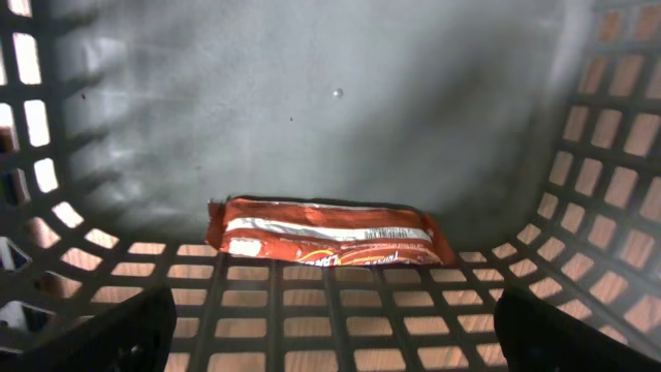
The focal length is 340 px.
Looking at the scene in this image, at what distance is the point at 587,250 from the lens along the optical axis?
0.792 ft

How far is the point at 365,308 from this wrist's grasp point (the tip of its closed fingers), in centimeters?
12.5

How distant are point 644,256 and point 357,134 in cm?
20.2

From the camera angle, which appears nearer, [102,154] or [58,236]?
[58,236]

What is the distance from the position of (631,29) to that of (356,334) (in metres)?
0.27

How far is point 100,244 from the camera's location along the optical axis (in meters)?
0.22

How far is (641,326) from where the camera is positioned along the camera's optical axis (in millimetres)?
197

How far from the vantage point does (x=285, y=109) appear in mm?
242

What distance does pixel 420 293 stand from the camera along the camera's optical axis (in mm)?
231

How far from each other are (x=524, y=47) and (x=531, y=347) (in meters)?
0.24

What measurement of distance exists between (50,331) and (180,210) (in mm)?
107

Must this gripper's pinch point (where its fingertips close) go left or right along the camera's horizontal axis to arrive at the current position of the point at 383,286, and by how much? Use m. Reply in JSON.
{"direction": "right", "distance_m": 0.035}

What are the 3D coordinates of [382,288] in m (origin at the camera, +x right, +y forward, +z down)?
(0.033, 0.228, 0.069)

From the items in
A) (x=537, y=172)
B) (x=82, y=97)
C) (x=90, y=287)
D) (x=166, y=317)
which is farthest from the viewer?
(x=537, y=172)

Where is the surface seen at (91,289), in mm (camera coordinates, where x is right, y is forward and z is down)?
(-136, 186, 58)

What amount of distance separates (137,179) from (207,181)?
4.7cm

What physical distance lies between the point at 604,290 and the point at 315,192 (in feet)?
0.69

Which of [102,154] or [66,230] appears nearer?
[66,230]

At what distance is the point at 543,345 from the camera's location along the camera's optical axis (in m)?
0.07

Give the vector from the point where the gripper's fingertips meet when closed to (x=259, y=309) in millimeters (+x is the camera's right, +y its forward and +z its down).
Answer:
(-43, 104, 39)

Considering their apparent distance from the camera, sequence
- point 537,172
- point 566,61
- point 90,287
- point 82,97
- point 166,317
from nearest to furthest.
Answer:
point 166,317 < point 90,287 < point 82,97 < point 566,61 < point 537,172

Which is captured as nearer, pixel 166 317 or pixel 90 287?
pixel 166 317

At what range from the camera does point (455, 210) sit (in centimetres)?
28.4

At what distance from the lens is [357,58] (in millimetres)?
238

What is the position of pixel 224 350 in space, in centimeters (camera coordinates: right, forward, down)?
(-5.6, 17.2, 8.5)

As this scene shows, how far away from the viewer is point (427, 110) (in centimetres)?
25.6

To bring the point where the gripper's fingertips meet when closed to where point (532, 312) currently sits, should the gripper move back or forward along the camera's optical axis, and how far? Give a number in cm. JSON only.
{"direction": "back", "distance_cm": 1.7}
